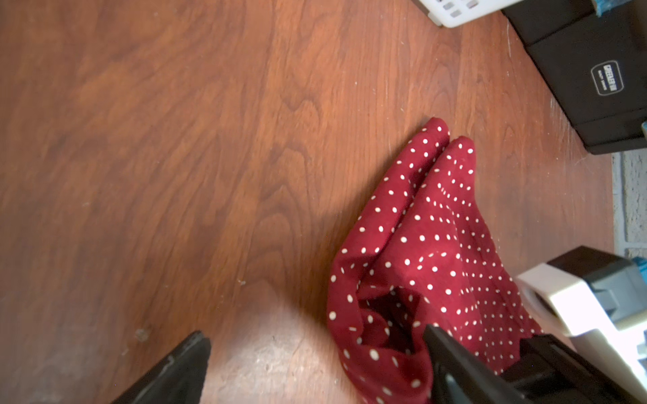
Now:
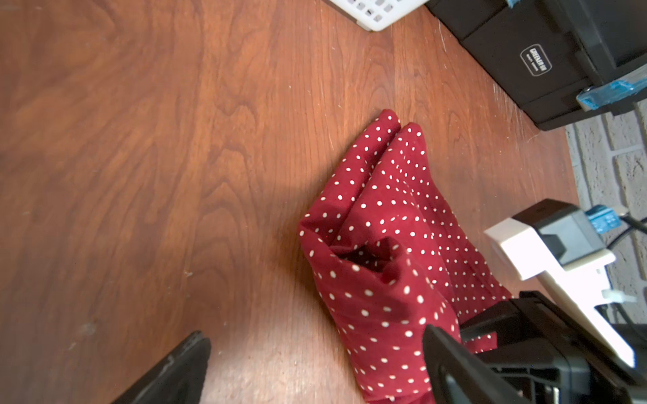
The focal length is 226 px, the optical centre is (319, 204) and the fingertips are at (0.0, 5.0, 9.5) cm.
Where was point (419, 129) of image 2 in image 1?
[472, 144]
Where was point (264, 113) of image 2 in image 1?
[328, 111]
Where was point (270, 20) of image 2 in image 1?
[342, 3]
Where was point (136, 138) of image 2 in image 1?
[200, 128]
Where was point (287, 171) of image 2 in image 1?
[345, 178]
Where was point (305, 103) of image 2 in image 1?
[369, 103]
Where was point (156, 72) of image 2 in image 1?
[224, 53]
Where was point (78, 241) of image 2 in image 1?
[136, 239]
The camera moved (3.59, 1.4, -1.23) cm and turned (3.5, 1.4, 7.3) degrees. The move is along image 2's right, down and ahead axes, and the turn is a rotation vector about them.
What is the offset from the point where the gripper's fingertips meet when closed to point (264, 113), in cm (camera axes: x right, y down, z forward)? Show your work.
Same point in image 1: (328, 111)
Lens distortion: small
Corrected for the turn = (328, 111) rotated by (-3.5, -1.4, -7.3) degrees = (312, 127)
Disparity in x = 312 - 264 = 48 px
Pixels from centre = 312 - 319 = -7 px
Depth = (focal length * move right - pixels from centre * move ahead) / disparity = (226 * 3.59 - (-7) * (-1.23)) / 48 = (811.34 - 8.61) / 48 = 802.73 / 48 = 16.7 cm
Right of the camera ≈ -4.1 cm
Down from the camera ≈ -6.3 cm
Offset = (right, down, depth) - fingertips = (-4.1, -6.3, 16.7) - (0.0, 5.0, 9.5) = (-4.1, -11.3, 7.2) cm
Between the fingers? no
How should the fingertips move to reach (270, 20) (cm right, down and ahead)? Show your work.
Same point in image 1: (342, 3)
Lens distortion: small
Corrected for the turn = (342, 3) rotated by (-3.5, -1.4, -7.3) degrees = (312, 26)
Disparity in x = 312 - 270 = 42 px
Pixels from centre = 312 - 319 = -7 px
Depth = (focal length * move right - pixels from centre * move ahead) / disparity = (226 * 3.59 - (-7) * (-1.23)) / 42 = (811.34 - 8.61) / 42 = 802.73 / 42 = 19.1 cm
Right of the camera ≈ -4.2 cm
Down from the camera ≈ -14.6 cm
Offset = (right, down, depth) - fingertips = (-4.2, -14.6, 19.1) - (0.0, 5.0, 9.5) = (-4.2, -19.6, 9.6) cm
Between the fingers? no
